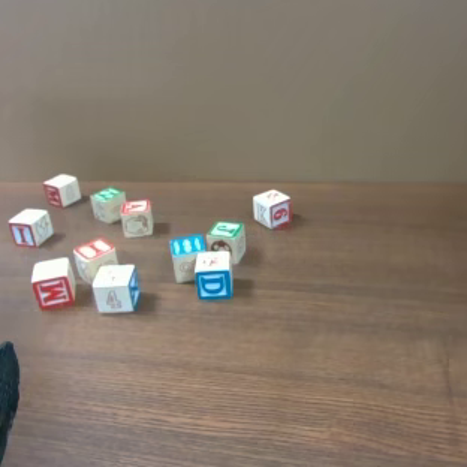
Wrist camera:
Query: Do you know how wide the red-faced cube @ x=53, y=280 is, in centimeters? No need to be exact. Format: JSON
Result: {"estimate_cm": 3}
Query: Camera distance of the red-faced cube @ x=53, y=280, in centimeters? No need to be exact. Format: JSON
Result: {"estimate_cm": 41}
